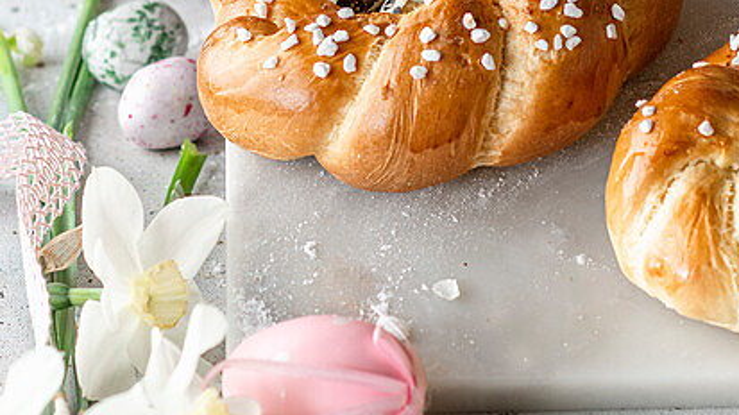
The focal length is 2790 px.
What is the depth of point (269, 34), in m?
0.829
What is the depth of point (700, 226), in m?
0.794
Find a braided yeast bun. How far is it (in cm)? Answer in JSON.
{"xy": [466, 34], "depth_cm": 82.3}
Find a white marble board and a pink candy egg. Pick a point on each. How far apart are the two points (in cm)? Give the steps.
White marble board: at (555, 203), depth: about 84.8 cm
Pink candy egg: at (330, 389), depth: about 77.5 cm
Gap in the image plane: about 7.3 cm
Depth gap = 84.8 - 77.5 = 7.3 cm
Straight-line distance = sqrt(gap in the image plane^2 + depth gap^2) = sqrt(7.3^2 + 7.3^2) = 10.3 cm
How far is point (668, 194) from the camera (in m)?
0.801
